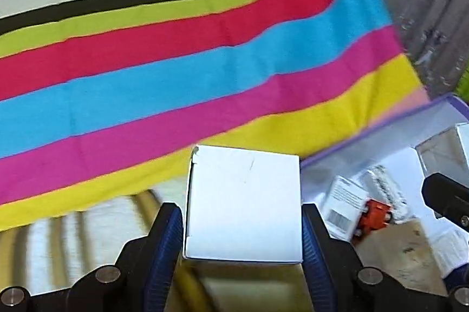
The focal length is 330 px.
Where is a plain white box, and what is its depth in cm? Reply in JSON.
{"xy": [243, 204], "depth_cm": 10.7}
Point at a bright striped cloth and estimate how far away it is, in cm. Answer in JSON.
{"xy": [80, 31], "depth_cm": 32.3}
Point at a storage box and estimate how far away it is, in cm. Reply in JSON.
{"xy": [378, 139], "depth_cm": 33.5}
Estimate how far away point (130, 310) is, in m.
0.07
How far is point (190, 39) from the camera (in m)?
0.34
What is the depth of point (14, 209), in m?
0.19
